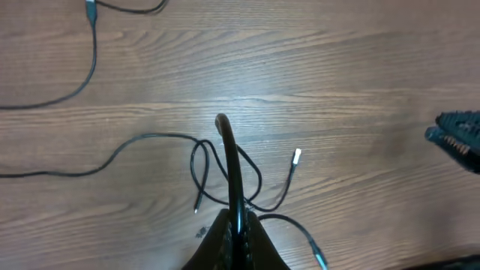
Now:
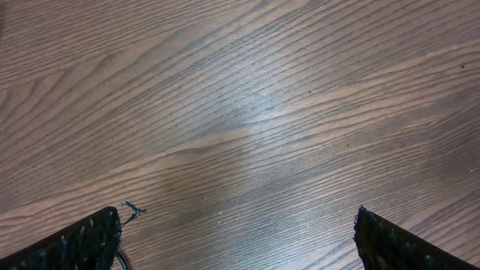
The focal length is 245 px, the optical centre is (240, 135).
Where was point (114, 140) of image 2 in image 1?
[219, 80]
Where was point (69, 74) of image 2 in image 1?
[203, 34]
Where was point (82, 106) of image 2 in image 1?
[206, 55]
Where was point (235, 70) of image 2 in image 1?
[296, 63]
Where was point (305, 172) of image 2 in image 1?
[318, 130]
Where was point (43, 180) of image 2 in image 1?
[169, 90]
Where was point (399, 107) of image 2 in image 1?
[373, 110]
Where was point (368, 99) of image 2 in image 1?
[359, 101]
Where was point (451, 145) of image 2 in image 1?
[394, 139]
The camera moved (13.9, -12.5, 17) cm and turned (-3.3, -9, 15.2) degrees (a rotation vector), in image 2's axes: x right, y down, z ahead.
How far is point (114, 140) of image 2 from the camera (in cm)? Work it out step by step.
Same point in image 1: (219, 80)
Lens distortion: small
With the camera's turn undone = (219, 80) rotated by (3.3, 9, -15.2) degrees = (241, 68)
Disparity in x = 241 - 114 = 127 px
Pixels from centre = 241 - 240 = 1 px
Depth = (focal length × move right - pixels from centre × move ahead) / disparity = (245 × 13.9 - 1 × 17) / 127 = (3405.5 - 17) / 127 = 3388.5 / 127 = 26.7 cm
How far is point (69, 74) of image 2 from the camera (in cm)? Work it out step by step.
Same point in image 1: (203, 34)
Lens distortion: small
With the camera's turn undone = (203, 34) rotated by (3.3, 9, -15.2) degrees = (214, 28)
Disparity in x = 214 - 69 = 145 px
Pixels from centre = 214 - 240 = -26 px
Depth = (focal length × move right - pixels from centre × move ahead) / disparity = (245 × 13.9 - (-26) × 17) / 145 = (3405.5 - (-442)) / 145 = 3847.5 / 145 = 26.5 cm
